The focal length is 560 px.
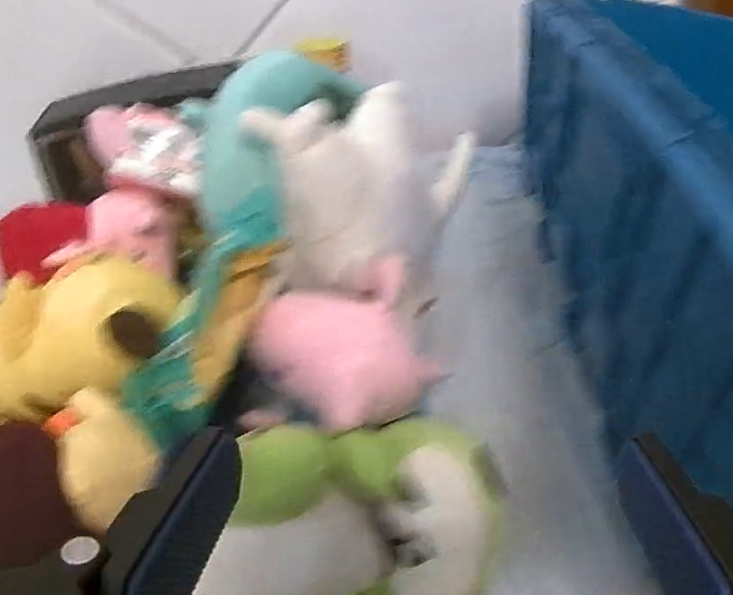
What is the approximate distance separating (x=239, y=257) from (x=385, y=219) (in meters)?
0.135

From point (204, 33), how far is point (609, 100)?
0.577 metres

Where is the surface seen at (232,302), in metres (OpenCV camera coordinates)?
(-0.075, 0.003, 0.304)

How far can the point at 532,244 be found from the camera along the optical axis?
64.5cm

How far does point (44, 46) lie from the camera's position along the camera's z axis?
0.634 metres

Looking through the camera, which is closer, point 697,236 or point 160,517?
point 160,517

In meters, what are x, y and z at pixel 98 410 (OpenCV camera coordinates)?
(-0.193, 0.080, 0.360)

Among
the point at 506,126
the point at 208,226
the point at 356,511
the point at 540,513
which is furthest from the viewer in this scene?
the point at 506,126

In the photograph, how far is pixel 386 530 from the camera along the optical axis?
0.932ft

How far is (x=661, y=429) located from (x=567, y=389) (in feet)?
0.710

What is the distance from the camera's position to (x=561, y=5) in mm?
437

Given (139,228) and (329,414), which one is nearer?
(329,414)

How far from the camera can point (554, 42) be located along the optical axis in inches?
16.79

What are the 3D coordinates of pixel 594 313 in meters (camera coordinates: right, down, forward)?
(0.162, 0.012, 0.375)

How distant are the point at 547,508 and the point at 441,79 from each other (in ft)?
2.036

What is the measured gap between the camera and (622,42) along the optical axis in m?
0.331

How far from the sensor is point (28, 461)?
0.978 feet

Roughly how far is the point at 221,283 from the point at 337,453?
0.354 ft

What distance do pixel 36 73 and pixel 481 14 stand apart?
2.143 feet

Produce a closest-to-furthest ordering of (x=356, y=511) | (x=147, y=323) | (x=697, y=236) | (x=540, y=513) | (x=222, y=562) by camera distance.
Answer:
1. (x=697, y=236)
2. (x=222, y=562)
3. (x=356, y=511)
4. (x=147, y=323)
5. (x=540, y=513)

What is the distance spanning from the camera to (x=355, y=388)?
0.302 metres

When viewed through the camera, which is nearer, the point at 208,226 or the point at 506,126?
the point at 208,226

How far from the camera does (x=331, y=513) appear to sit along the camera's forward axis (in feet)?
0.865
